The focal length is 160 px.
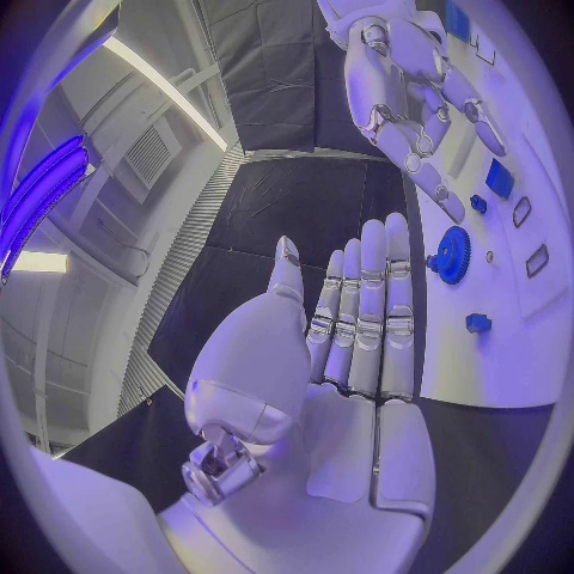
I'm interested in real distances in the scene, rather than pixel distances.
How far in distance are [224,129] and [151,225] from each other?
152.1cm

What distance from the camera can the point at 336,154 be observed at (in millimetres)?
1042

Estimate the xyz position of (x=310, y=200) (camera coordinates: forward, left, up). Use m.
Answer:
(0.930, -0.128, 0.431)

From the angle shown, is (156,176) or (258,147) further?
(156,176)

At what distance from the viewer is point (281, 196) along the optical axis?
1.004 metres

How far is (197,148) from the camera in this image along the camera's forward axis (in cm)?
191.0

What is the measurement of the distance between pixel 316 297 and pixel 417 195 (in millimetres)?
527

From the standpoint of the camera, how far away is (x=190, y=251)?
1164mm

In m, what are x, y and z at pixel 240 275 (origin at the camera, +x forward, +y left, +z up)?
(0.886, 0.274, 0.056)

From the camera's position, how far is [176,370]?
751 mm

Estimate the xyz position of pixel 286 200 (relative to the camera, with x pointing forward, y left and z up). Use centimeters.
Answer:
(98.1, 2.0, 45.2)

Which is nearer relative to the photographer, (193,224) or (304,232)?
(304,232)

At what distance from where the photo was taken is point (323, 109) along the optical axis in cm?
86.0

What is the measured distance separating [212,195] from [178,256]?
0.550m

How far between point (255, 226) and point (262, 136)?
701mm

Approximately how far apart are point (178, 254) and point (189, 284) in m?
0.433

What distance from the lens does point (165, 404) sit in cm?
60.0

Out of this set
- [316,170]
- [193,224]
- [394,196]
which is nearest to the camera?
[394,196]

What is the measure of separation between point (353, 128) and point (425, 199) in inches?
41.50

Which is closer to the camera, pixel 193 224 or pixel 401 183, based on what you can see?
pixel 401 183

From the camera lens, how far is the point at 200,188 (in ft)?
4.860

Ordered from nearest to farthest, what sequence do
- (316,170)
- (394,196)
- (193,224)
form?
(394,196)
(316,170)
(193,224)

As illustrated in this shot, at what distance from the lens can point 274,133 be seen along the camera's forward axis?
1.062 meters
